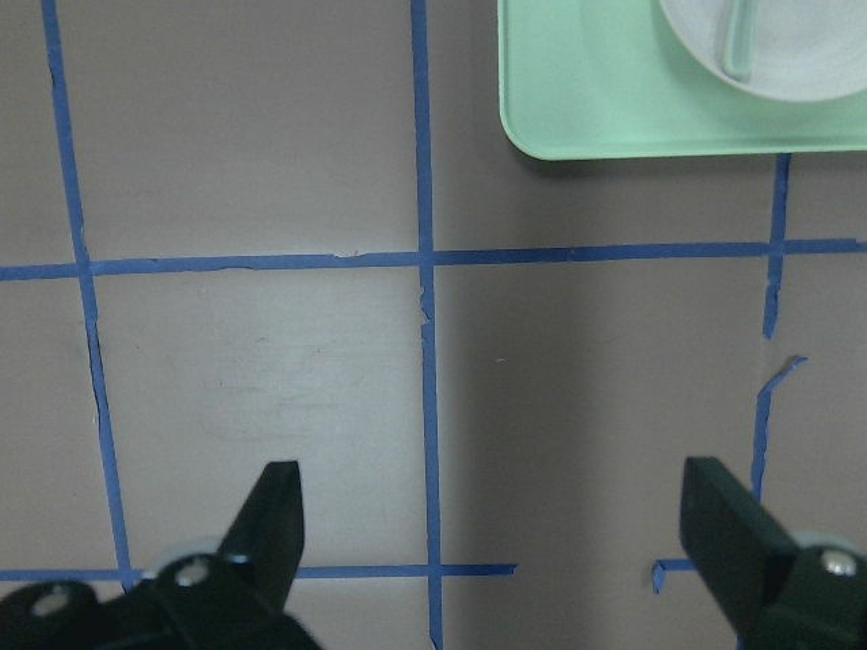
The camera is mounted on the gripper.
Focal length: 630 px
tool tip to the white plate @ (808,41) along axis = 29 cm.
the white plate @ (808,41) left or right of hand = Right.
Wrist-cam up/down from the tool axis toward the white plate @ (808,41) = Up.
